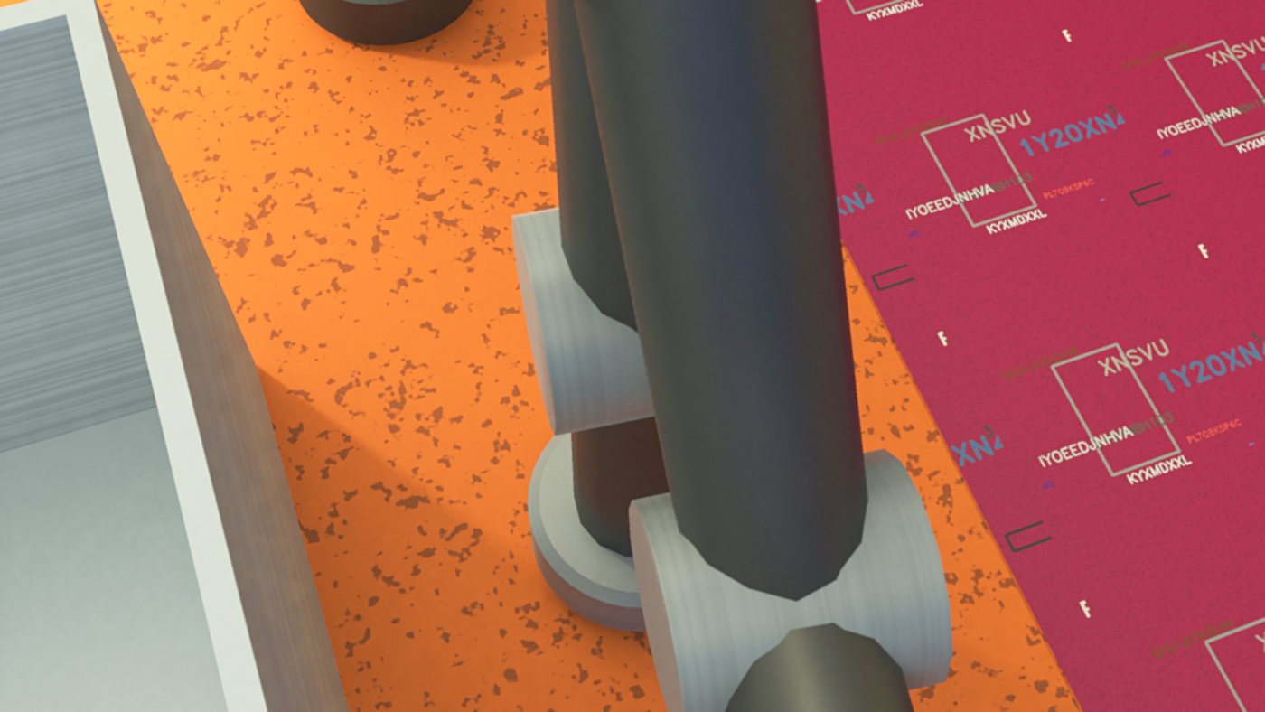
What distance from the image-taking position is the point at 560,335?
1.272 ft

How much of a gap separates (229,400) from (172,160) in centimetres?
23.4

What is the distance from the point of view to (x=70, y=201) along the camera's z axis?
469 millimetres

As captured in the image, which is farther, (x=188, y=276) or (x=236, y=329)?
(x=236, y=329)

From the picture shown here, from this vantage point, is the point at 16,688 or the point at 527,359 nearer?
the point at 16,688

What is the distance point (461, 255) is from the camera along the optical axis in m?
0.63

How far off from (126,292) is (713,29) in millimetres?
307

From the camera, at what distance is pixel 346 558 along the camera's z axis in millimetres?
567

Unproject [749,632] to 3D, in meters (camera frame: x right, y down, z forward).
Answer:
(0.027, 0.063, 0.354)

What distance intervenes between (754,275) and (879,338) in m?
0.32

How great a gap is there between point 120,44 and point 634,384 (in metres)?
0.39

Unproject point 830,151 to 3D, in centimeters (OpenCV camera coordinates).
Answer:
(4.0, -4.2, 31.3)

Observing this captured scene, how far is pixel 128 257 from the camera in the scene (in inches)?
14.57

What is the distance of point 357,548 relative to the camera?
1.867 ft

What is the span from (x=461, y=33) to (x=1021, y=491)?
2.445 ft

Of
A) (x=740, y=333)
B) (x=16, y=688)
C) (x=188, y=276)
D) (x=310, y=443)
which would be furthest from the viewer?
(x=310, y=443)

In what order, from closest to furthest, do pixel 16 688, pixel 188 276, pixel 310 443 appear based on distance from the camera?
pixel 188 276
pixel 16 688
pixel 310 443

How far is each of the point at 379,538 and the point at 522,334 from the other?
0.10 meters

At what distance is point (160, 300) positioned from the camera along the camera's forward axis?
0.36m

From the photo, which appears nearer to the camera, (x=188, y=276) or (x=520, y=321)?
(x=188, y=276)

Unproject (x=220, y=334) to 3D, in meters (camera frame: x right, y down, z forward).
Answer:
(-0.130, -0.007, 0.485)

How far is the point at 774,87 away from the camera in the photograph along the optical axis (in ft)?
0.94

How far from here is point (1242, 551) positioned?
48.79 inches
